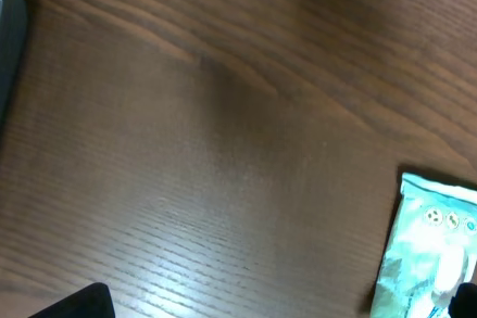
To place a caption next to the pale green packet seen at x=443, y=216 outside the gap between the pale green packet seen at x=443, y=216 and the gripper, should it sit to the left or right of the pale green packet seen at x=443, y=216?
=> right
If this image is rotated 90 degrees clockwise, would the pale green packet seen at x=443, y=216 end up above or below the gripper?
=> below
